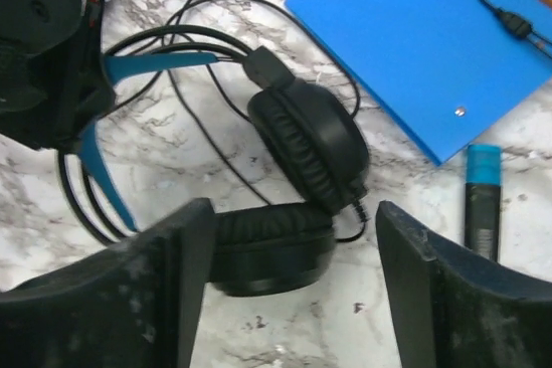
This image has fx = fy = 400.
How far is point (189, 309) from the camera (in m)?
0.124
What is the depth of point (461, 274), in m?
0.077
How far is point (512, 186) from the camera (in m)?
0.315
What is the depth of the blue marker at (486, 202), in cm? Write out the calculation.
Physical span ≈ 2.5 cm
Opposite edges: (464, 202), (499, 203)
Apparent span = √((499 - 464)² + (203 - 202)²) = 35 px
Depth = focal length × physical span / apparent span = 400 × 2.5 / 35 = 28.6 cm
